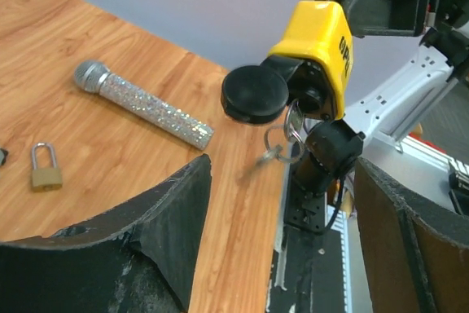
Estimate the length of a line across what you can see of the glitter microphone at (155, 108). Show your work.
Real size ≈ 22.9 cm
Endpoints: (76, 68), (211, 137)
Size in the image = sqrt((211 - 76)^2 + (137 - 68)^2) = 152 px
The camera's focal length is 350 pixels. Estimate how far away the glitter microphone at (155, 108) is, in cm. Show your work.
Distance from the camera = focal length * real size / size in the image = 350 * 22.9 / 152 = 52.7 cm
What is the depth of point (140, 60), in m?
0.674
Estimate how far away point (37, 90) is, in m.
0.514
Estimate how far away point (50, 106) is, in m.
0.506
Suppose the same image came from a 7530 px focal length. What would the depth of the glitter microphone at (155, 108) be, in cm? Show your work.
Distance from the camera = focal length * real size / size in the image = 7530 * 22.9 / 152 = 1134.5 cm
